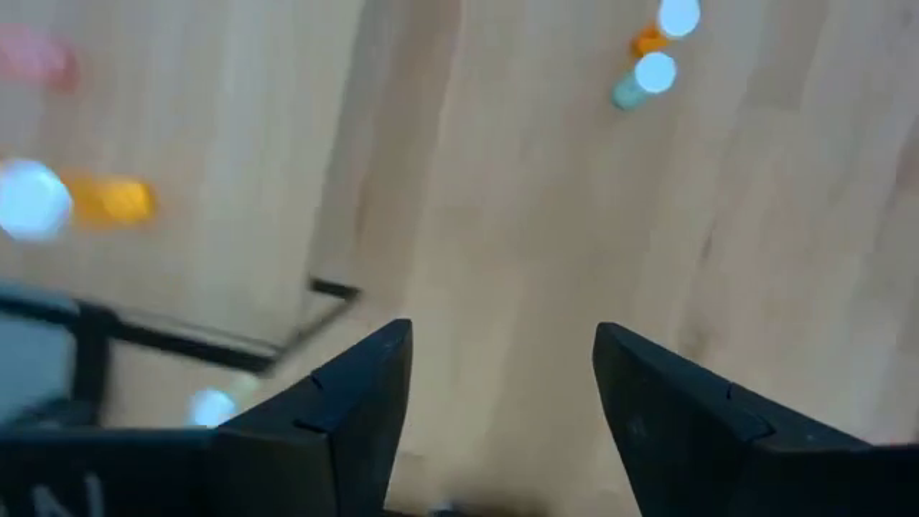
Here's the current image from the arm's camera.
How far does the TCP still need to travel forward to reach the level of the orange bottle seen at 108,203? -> 4.4 inches
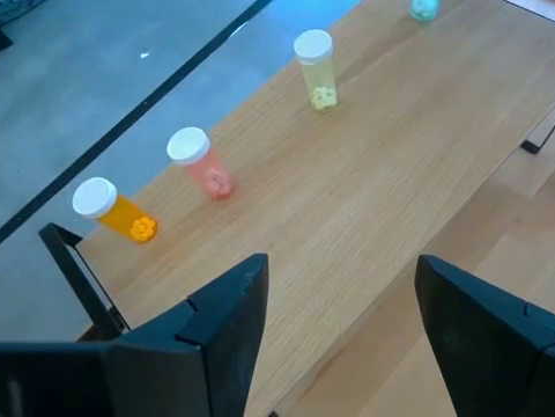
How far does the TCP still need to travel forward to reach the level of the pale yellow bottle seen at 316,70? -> 7.5 inches
